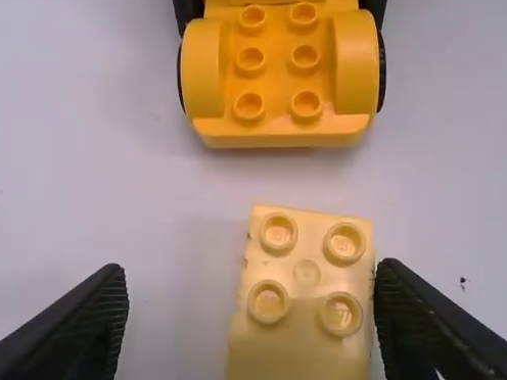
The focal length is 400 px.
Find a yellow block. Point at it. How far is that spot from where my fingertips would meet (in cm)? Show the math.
Where the fingertips would meet: pixel (251, 283), depth ≈ 9.5 cm
Yellow block: pixel (303, 326), depth ≈ 9.0 cm
Ahead = object depth − fingertip depth = 9.0 − 9.5 = -0.5 cm
Right of the fingertips ≈ 1.2 cm
Down from the fingertips ≈ 0.8 cm
Straight-line distance = √(ahead² + right² + down²) = √((-0.5)² + 1.2² + 0.8²) = 1.5 cm
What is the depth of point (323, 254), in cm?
9.7
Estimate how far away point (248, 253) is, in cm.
9.9
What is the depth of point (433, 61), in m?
0.148
